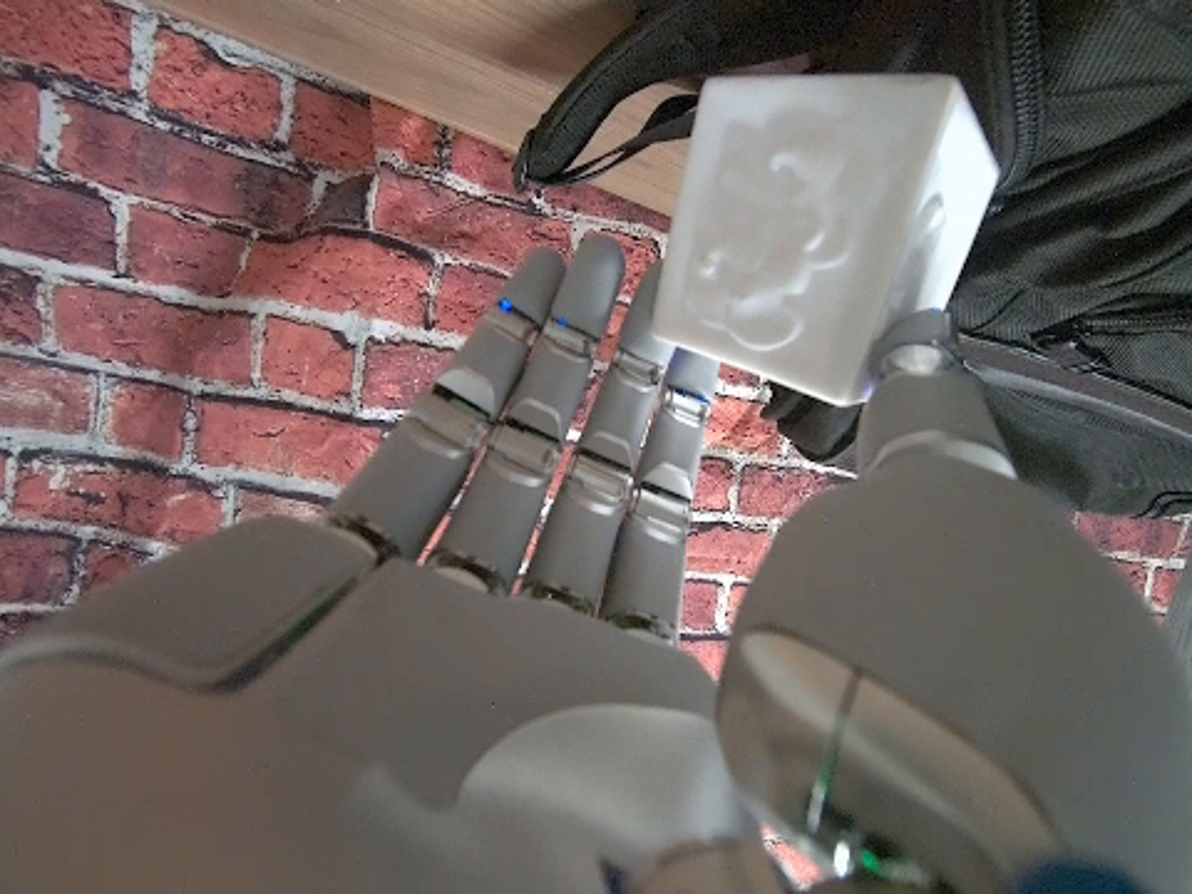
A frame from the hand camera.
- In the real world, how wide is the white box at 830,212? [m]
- 0.056 m
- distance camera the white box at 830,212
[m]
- 0.099 m
